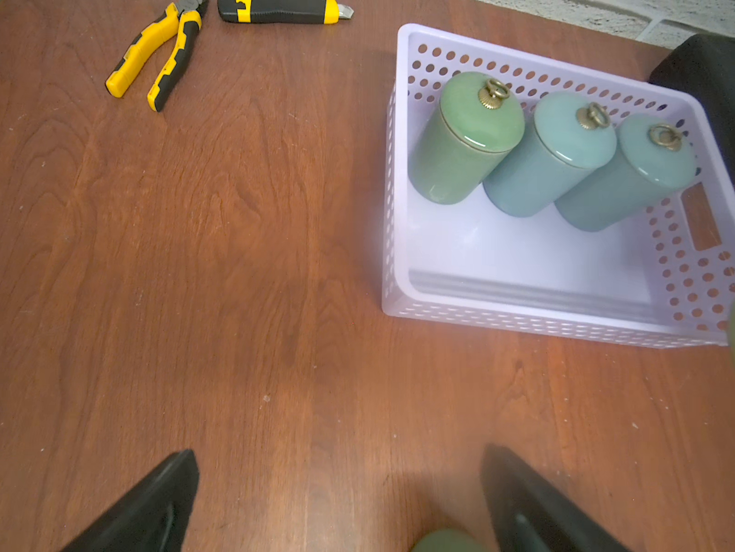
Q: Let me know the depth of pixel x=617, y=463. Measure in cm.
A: About 30.5 cm from the camera.
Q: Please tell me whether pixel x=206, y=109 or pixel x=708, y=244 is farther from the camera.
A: The more distant is pixel x=708, y=244.
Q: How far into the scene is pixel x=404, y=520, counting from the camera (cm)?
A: Maybe 24.3 cm.
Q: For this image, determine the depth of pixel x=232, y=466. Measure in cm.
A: It's roughly 22.3 cm from the lens.
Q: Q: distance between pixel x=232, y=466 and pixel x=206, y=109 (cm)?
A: Roughly 31.6 cm in a straight line.
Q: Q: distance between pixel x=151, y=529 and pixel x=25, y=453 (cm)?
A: The distance is about 23.4 cm.
